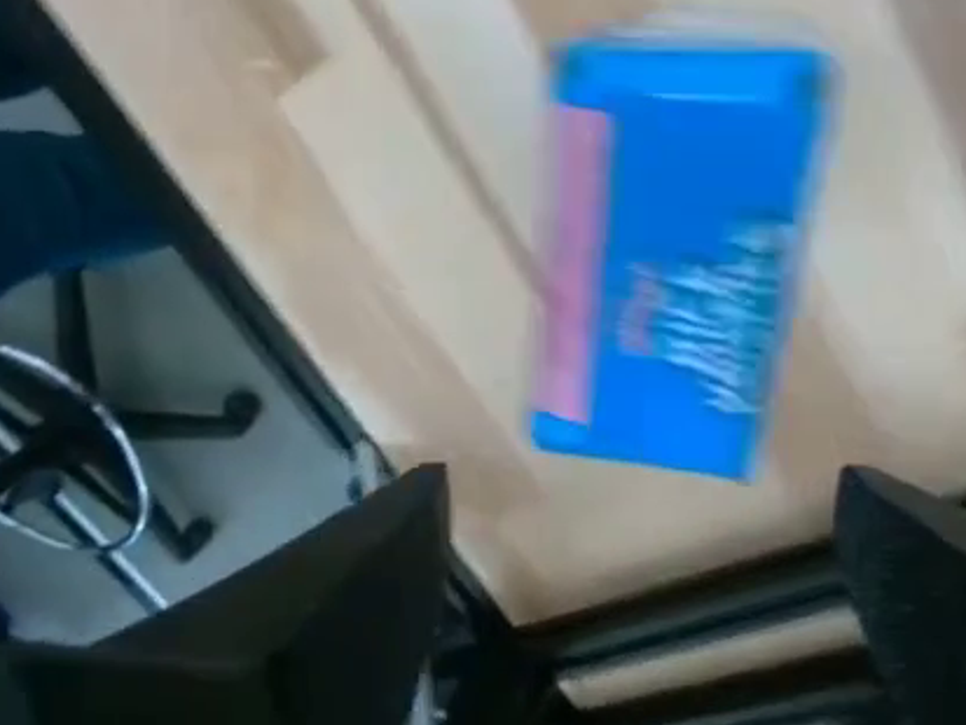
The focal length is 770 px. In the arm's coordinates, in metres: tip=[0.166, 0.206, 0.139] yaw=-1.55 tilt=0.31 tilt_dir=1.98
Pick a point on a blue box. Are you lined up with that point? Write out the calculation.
Blue box: pixel (691, 118)
Where the gripper would land: (747, 217)
Gap right in the image: about -0.002 m
Gap up in the image: about 0.048 m
Image right, in the arm's axes = (cos(yaw), sin(yaw)) = (cos(-1.55), sin(-1.55)) = (0.021, -1.000)
Image up, in the arm's axes = (-sin(yaw), cos(yaw)) = (1.000, 0.021)
Move = gap right * image right + gap up * image up = -0.002 * (0.021, -1.000) + 0.048 * (1.000, 0.021) = (0.048, 0.003) m
Goal = tip + move = (0.166, 0.206) + (0.048, 0.003) = (0.214, 0.209) m
Distance to move = sqrt(0.048^2 + 0.003^2) = 0.048 m
Lined up (within 0.02 m)? 0.048 >= 0.02, so no
